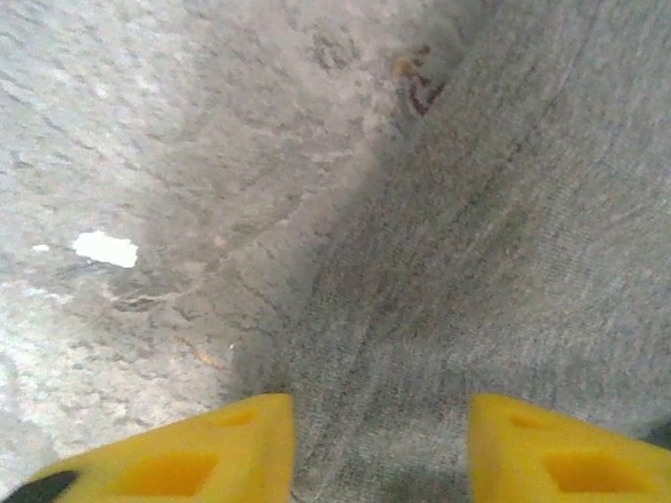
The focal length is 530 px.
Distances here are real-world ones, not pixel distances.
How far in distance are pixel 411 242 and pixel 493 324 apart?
0.027 metres

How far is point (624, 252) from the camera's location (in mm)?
109

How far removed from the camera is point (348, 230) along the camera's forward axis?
0.331 ft

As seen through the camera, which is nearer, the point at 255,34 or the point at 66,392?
the point at 255,34

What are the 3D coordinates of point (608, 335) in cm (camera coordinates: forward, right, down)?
(11.8, 6.3, 1.9)

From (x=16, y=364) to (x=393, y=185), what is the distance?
80 mm

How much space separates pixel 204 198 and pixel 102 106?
0.022 meters

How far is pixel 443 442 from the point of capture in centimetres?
12.3

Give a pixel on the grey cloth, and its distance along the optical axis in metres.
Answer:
(580, 171), 0.099 metres

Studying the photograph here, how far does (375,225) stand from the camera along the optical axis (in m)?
0.101

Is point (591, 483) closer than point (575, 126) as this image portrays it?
Yes

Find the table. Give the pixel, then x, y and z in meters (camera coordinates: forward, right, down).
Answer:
(98, 78), at (0.085, -0.038, -0.028)

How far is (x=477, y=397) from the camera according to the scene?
87 millimetres

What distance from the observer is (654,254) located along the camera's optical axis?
11.1 cm

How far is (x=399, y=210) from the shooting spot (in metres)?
0.100

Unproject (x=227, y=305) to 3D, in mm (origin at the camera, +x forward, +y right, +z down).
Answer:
(105, -21, 11)

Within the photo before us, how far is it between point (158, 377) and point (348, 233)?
0.162 ft

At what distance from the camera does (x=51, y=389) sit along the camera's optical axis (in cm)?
10.9
